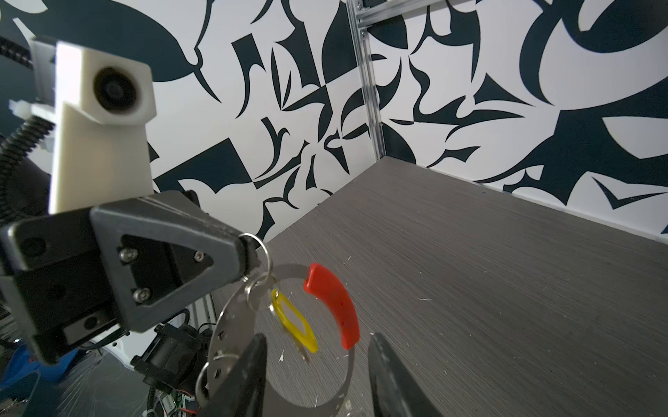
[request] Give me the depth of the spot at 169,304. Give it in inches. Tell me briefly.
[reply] Somewhere near 4.7 inches.
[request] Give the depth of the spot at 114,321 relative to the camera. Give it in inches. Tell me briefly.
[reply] 5.2 inches from the camera.
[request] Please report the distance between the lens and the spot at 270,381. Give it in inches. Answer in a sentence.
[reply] That's 16.7 inches.
